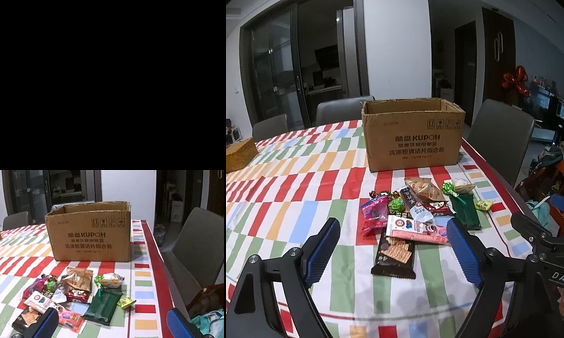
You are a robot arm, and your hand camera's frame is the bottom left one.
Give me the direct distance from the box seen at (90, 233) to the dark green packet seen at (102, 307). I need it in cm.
19.2cm
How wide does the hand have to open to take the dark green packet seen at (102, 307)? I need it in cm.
4.9cm
